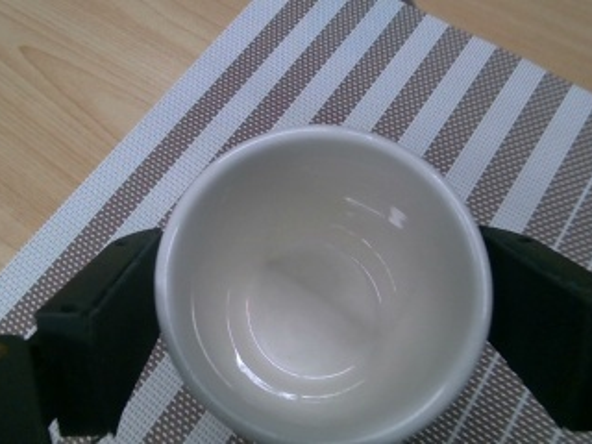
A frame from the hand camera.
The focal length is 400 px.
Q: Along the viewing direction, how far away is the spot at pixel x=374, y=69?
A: The camera is 17.5 cm from the spot at pixel x=374, y=69.
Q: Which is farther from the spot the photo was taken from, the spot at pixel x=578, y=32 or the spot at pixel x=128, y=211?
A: The spot at pixel x=578, y=32 is further.
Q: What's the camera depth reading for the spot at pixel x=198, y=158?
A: It's 16.3 cm away.
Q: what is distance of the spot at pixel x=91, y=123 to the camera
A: About 16.9 cm from the camera.
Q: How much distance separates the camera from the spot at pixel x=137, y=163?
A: Maybe 16.2 cm.
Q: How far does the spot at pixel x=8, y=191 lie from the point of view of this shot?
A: About 15.9 cm from the camera.
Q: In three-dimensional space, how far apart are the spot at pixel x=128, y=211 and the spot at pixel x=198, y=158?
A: Just about 3.5 cm.
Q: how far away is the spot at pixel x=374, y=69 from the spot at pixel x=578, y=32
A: About 9.2 cm, straight-line.
